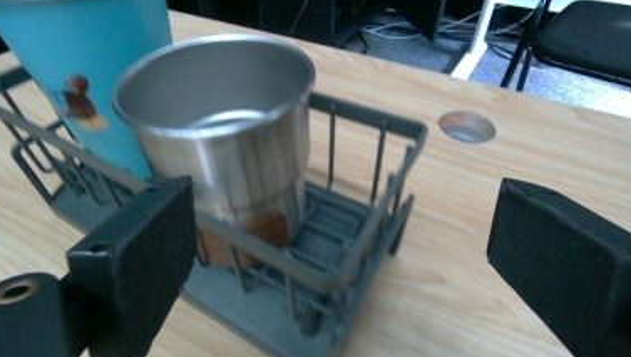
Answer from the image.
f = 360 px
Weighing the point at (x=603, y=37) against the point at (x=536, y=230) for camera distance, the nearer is the point at (x=536, y=230).
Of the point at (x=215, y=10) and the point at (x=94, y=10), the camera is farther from the point at (x=215, y=10).
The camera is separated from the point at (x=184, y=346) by 8 inches.
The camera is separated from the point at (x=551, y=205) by 3 inches.
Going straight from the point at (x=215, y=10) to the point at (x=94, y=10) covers 60 inches.
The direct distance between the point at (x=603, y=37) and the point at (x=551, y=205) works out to 41 inches.
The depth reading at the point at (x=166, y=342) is 8 inches.
